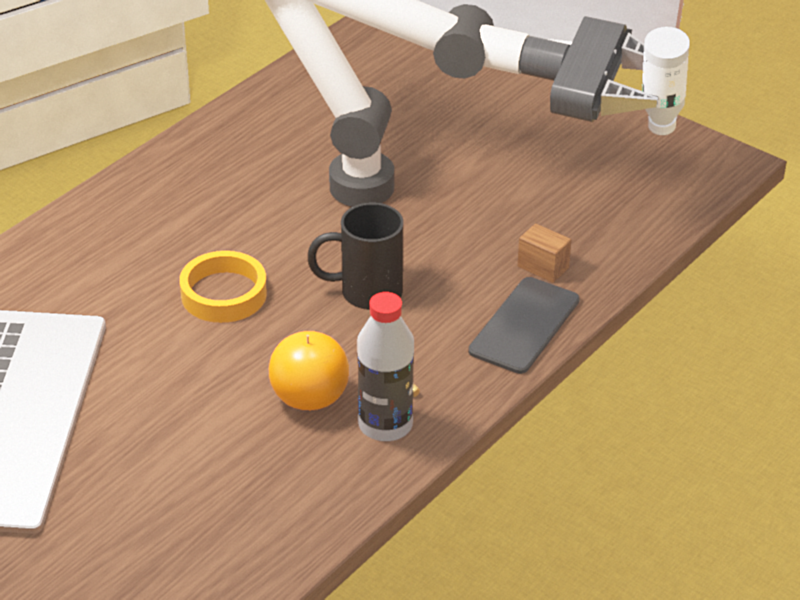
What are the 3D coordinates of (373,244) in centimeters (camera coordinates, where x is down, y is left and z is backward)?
(-5.8, 2.8, -192.9)

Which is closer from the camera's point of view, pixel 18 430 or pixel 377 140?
pixel 18 430

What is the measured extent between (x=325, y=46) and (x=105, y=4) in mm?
1220

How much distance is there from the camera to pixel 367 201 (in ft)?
6.938

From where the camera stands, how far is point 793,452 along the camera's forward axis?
2.818 meters

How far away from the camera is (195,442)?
1832 millimetres

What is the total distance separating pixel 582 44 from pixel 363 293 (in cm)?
35.9

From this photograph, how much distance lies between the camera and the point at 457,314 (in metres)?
1.983

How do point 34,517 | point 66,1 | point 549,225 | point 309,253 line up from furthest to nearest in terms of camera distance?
point 66,1
point 549,225
point 309,253
point 34,517

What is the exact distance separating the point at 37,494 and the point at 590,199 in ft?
2.453

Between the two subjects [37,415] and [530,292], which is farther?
[530,292]

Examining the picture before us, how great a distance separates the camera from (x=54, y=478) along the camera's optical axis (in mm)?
1778

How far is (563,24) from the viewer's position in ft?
9.471

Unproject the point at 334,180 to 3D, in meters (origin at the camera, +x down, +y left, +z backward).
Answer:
(-0.137, 0.075, -2.114)

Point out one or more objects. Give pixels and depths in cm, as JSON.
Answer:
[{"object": "phone", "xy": [524, 325], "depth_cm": 195.7}, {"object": "block", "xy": [544, 253], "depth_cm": 200.6}]

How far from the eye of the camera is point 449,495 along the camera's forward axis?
2.744 metres

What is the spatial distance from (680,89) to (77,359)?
2.280 ft

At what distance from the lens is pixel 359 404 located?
1.828 meters
